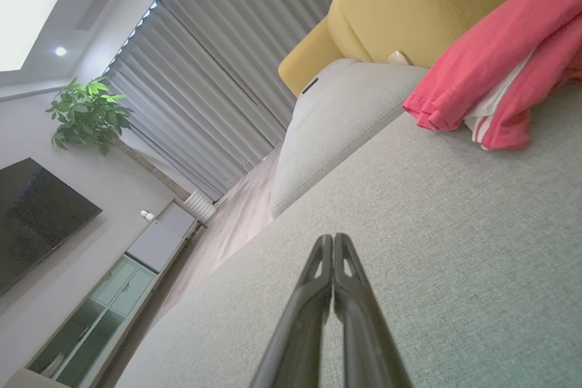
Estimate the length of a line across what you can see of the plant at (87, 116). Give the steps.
Physical size ≈ 71.5 cm
Edges: (62, 148), (106, 94)
Size in the image = sqrt((106 - 62)^2 + (148 - 94)^2) = 70 px
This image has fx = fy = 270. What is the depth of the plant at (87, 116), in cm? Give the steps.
Distance = focal length * physical size / size in the image = 270 * 71.5 / 70 = 275.8 cm
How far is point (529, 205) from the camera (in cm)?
17.1
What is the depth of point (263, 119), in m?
3.684
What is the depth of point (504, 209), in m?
0.181
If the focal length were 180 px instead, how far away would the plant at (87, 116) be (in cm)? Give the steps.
Distance = focal length * physical size / size in the image = 180 * 71.5 / 70 = 183.9 cm
